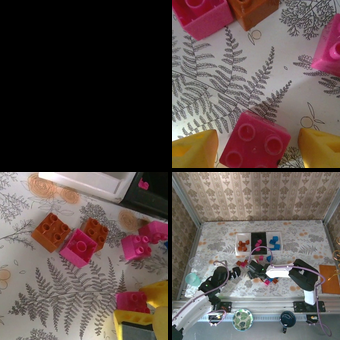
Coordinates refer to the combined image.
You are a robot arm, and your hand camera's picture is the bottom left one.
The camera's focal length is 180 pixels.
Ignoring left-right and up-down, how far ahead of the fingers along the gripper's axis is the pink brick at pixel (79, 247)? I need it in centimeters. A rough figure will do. 12
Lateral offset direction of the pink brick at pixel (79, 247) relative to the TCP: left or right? right
